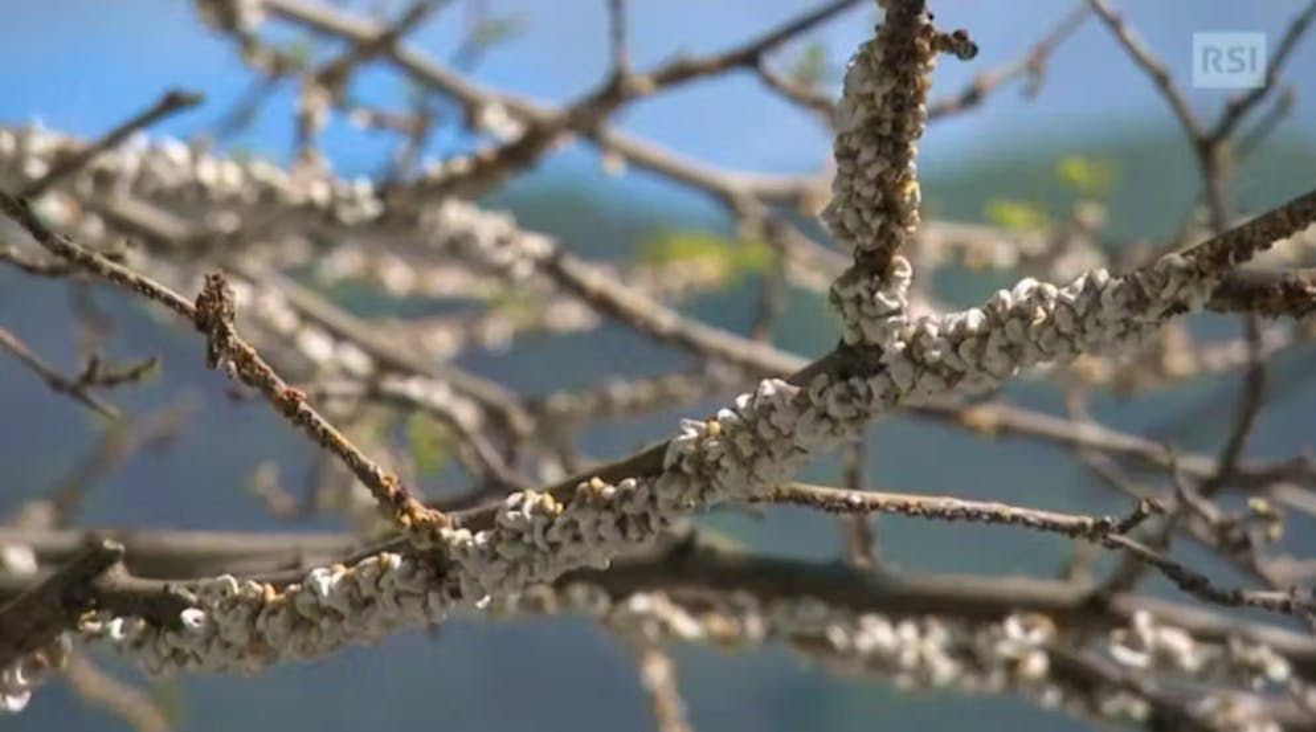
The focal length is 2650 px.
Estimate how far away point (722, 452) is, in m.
0.36
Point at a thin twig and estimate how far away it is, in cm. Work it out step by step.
Location: (959, 511)
Endpoints: (760, 499), (1157, 511)
Apparent span = √((1157 - 760)² + (511 - 499)²) = 397 px
True span ≈ 5.6 cm
Depth = focal length × true span / apparent span = 2650 × 5.6 / 397 = 37.4 cm
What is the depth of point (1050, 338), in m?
0.35
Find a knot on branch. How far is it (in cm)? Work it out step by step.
Location: (216, 318)
Endpoints: (215, 273), (216, 367)
Apparent span = √((216 - 215)² + (367 - 273)²) = 94 px
True span ≈ 1.3 cm
Depth = focal length × true span / apparent span = 2650 × 1.3 / 94 = 36.6 cm
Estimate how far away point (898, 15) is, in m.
0.34
